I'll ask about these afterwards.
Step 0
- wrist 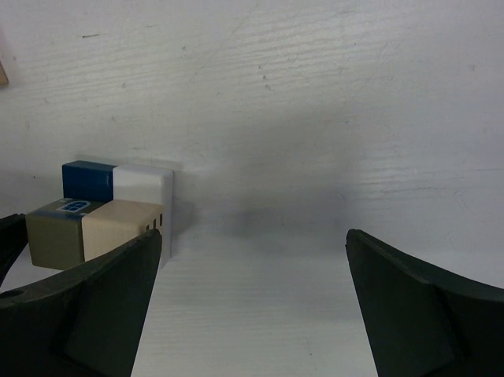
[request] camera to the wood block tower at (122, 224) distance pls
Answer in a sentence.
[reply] The wood block tower at (122, 224) is at a depth of 0.146 meters.
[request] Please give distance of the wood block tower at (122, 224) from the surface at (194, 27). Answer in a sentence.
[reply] The wood block tower at (122, 224) and the surface at (194, 27) sit about 0.103 meters from each other.
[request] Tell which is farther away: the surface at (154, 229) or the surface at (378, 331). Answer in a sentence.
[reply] Of the two, the surface at (154, 229) and the surface at (378, 331), the farther is the surface at (154, 229).
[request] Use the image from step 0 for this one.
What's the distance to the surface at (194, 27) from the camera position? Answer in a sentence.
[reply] In camera coordinates, the surface at (194, 27) has a depth of 0.153 meters.
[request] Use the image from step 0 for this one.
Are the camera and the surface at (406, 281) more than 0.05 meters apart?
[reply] Yep
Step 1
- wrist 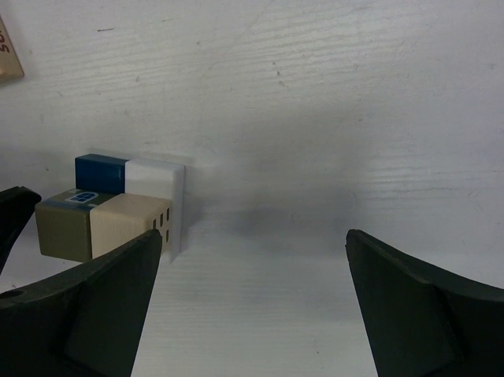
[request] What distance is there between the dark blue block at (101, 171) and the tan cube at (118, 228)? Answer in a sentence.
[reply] The tan cube at (118, 228) lies at a distance from the dark blue block at (101, 171) of about 0.042 meters.
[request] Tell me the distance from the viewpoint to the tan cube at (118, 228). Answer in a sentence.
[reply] The camera is separated from the tan cube at (118, 228) by 0.147 meters.
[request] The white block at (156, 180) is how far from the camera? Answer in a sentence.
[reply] The range from the camera to the white block at (156, 180) is 0.169 meters.
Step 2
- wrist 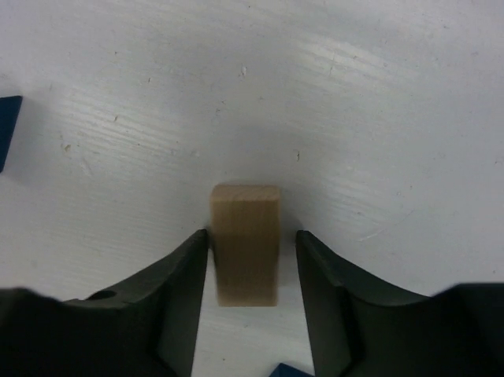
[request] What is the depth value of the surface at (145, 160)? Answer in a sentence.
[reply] Seen from the camera, the surface at (145, 160) lies at a depth of 0.134 meters.
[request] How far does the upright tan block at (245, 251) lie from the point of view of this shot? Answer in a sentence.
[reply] The scene depth at the upright tan block at (245, 251) is 0.136 meters.
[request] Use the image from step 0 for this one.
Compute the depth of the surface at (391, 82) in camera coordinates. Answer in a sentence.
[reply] The surface at (391, 82) appears at a camera distance of 0.149 meters.
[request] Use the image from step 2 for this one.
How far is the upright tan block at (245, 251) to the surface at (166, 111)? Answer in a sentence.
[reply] Between the upright tan block at (245, 251) and the surface at (166, 111), the distance is 0.068 meters.
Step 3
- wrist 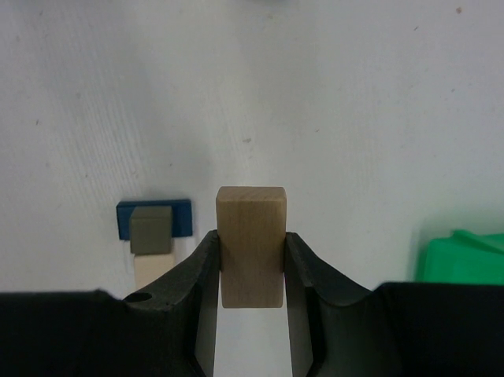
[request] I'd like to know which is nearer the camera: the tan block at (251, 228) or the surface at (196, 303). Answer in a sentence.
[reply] Of the tan block at (251, 228) and the surface at (196, 303), the shallower in depth is the surface at (196, 303).
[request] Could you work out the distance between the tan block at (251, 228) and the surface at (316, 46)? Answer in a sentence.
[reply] The Euclidean distance from the tan block at (251, 228) to the surface at (316, 46) measures 0.194 meters.
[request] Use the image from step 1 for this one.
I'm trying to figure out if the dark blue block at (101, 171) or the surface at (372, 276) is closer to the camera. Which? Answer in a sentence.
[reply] From the camera's viewpoint, the closer of the dark blue block at (101, 171) and the surface at (372, 276) is the surface at (372, 276).
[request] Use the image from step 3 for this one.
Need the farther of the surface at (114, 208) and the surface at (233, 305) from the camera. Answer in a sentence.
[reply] Of the pair the surface at (114, 208) and the surface at (233, 305), the one farther out is the surface at (114, 208).
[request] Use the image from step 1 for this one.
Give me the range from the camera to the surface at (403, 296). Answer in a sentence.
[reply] As far as I can tell, the surface at (403, 296) is 0.092 meters from the camera.
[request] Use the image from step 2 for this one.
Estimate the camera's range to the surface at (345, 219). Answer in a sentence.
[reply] The range from the camera to the surface at (345, 219) is 0.143 meters.
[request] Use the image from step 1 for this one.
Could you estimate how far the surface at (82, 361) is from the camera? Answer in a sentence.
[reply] The distance from the camera to the surface at (82, 361) comes out to 0.081 meters.
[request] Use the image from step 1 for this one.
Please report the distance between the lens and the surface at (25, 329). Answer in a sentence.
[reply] The depth of the surface at (25, 329) is 0.061 meters.
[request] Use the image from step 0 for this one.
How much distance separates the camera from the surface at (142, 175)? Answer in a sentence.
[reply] The depth of the surface at (142, 175) is 0.167 meters.
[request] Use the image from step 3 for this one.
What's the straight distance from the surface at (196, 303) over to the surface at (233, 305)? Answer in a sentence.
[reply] The distance of the surface at (196, 303) from the surface at (233, 305) is about 0.079 meters.
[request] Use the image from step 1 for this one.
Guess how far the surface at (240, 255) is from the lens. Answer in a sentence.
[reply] The surface at (240, 255) lies at roughly 0.188 meters from the camera.
